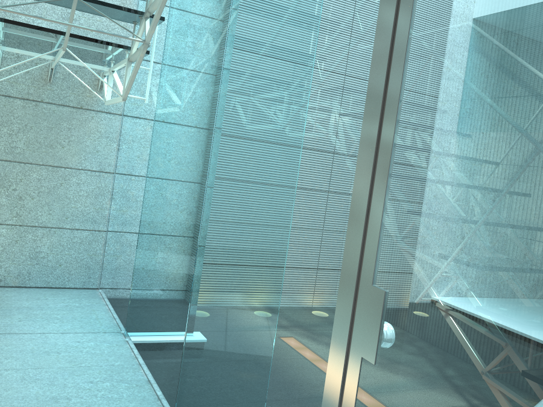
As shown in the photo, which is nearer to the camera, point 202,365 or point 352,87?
point 352,87

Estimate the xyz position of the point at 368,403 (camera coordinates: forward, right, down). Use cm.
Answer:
(104, 19, 38)

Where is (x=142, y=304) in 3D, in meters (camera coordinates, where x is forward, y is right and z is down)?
(2.63, -0.63, 0.49)

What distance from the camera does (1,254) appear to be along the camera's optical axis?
3.42 meters

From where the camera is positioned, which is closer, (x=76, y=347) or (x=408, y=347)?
(x=408, y=347)

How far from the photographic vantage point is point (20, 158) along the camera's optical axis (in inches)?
134

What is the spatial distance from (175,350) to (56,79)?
2159 mm

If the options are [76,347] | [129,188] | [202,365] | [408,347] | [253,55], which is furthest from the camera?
[129,188]

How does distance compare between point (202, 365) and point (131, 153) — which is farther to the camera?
point (131, 153)

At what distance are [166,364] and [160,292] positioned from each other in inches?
12.7

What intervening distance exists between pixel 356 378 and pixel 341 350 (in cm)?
7

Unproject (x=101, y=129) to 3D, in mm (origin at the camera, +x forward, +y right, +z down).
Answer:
(3590, -1149, -502)

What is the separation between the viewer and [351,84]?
119 cm

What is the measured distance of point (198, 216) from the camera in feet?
6.63

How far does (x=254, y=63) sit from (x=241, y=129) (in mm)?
219

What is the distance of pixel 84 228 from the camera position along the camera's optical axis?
11.9ft

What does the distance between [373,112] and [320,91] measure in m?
0.25

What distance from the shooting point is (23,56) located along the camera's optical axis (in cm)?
333

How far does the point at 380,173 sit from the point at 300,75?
0.47 meters

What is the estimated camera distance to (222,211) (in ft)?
5.95

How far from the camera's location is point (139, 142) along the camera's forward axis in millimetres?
3056

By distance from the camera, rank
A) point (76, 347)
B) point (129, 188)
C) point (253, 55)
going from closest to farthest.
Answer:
point (253, 55)
point (76, 347)
point (129, 188)

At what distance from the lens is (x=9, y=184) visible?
3.39 metres
